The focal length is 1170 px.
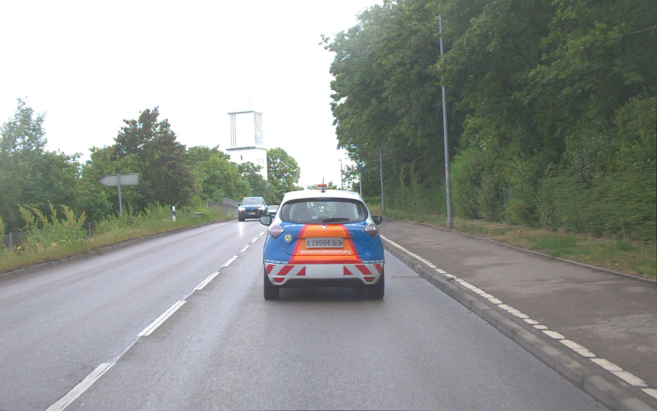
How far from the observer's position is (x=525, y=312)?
44.0 ft

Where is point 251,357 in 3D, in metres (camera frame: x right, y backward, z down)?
(-0.69, -10.79, 1.43)

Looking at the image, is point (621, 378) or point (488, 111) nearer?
point (621, 378)

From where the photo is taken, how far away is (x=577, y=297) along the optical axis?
14669mm

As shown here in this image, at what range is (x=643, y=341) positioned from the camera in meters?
10.7

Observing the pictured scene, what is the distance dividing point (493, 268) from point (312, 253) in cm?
598

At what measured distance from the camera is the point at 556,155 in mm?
33596

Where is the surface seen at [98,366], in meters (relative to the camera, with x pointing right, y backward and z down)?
(-2.00, -10.29, 1.44)

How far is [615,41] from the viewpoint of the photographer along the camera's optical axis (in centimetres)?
2365

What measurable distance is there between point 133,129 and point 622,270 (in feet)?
163

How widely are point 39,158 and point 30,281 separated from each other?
34.6 meters

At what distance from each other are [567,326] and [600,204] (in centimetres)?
1477

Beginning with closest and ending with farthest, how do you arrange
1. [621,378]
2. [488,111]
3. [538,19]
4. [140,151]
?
[621,378] < [538,19] < [488,111] < [140,151]

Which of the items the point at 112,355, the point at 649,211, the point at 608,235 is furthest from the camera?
the point at 608,235

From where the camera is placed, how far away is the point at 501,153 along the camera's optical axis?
41.5 metres

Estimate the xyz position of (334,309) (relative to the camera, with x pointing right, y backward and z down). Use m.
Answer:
(0.10, -15.38, 1.40)

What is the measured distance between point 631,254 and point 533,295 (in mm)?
5344

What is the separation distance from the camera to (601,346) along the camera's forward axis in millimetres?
10417

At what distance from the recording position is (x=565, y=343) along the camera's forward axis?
10.8m

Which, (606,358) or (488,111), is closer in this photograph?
(606,358)

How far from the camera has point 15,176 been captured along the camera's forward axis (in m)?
52.3

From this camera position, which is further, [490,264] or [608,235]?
[608,235]

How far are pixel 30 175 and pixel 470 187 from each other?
21.1 meters
